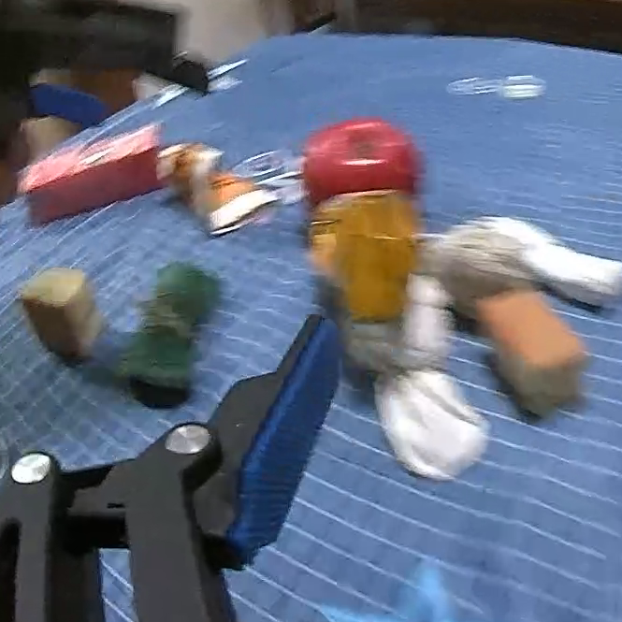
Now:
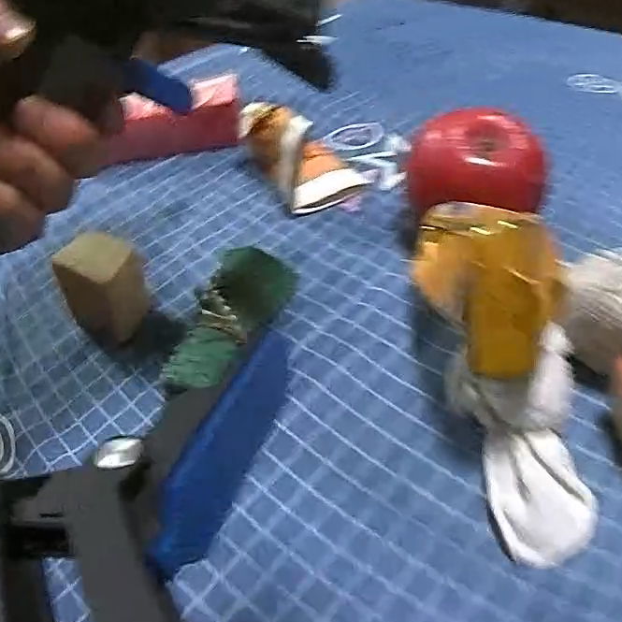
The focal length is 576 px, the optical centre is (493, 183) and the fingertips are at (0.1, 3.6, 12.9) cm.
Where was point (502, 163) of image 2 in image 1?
[379, 160]
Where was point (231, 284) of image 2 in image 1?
[168, 293]
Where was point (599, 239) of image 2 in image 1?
[471, 215]
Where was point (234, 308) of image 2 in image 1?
[173, 310]
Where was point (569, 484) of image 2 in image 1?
[455, 410]
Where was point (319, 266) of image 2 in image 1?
[239, 271]
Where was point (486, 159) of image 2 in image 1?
[366, 159]
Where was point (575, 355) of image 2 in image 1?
[452, 307]
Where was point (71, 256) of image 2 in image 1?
[34, 291]
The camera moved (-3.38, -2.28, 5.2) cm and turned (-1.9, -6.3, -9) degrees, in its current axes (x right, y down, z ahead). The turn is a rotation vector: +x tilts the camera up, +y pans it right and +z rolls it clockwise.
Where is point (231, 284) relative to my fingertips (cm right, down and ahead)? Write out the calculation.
Same point in image 1: (168, 293)
Lens distortion: significant, but it mostly cancels in the depth
With the camera's turn undone = (168, 293) rotated by (1.9, 6.3, 9) degrees = (237, 224)
Disparity in y = 224 − 284 = -60 px
Pixels from centre = 224 − 183 = 41 px
Depth = (focal length × move down − pixels from centre × move ahead) / disparity = (576 × (-2.28) − 41 × 5.2) / (-60) = (-1313.28 − 213.2) / (-60) = -1526.48 / (-60) = 25.4 cm
Right of the camera ≈ -12.6 cm
Down from the camera ≈ 4.9 cm
From the fingertips = (right, down, depth) − fingertips = (-12.6, 4.9, 25.4) − (0.1, 3.6, 12.9) = (-12.7, 1.3, 12.5) cm
Is that point where the fingertips would close? no
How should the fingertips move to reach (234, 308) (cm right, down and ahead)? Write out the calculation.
Same point in image 1: (173, 310)
Lens distortion: significant, but it mostly cancels in the depth
With the camera's turn undone = (173, 310) rotated by (1.9, 6.3, 9) degrees = (239, 240)
Disparity in y = 240 − 308 = -68 px
Pixels from centre = 240 − 183 = 57 px
Depth = (focal length × move down − pixels from centre × move ahead) / disparity = (576 × (-2.28) − 57 × 5.2) / (-68) = (-1313.28 − 296.4) / (-68) = -1609.68 / (-68) = 23.7 cm
Right of the camera ≈ -11.7 cm
Down from the camera ≈ 5.6 cm
From the fingertips = (right, down, depth) − fingertips = (-11.7, 5.6, 23.7) − (0.1, 3.6, 12.9) = (-11.8, 2.0, 10.8) cm
Is that point where the fingertips would close? no
